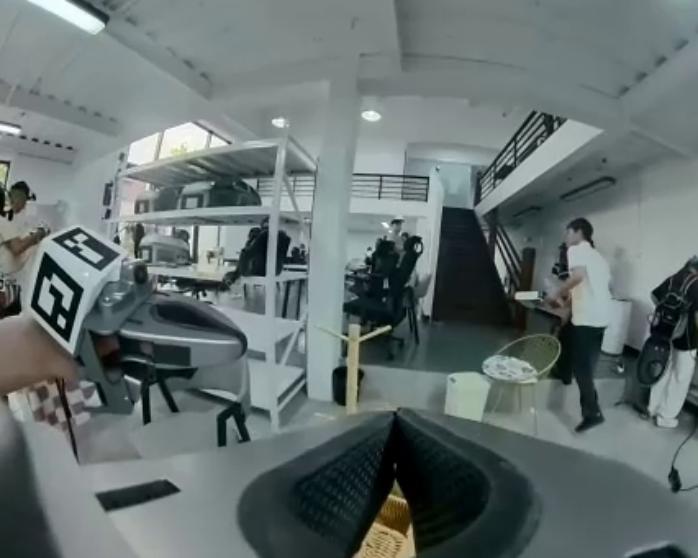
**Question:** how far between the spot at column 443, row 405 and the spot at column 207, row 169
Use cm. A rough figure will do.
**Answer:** 278 centimetres

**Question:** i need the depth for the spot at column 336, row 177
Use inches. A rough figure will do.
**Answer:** 72 inches

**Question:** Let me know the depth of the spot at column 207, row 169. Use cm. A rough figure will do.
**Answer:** 193 centimetres

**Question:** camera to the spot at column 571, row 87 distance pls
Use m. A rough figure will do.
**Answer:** 1.24 metres

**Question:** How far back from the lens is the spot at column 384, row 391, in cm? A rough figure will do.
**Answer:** 199 centimetres

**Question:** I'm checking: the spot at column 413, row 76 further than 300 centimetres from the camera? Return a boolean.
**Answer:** false

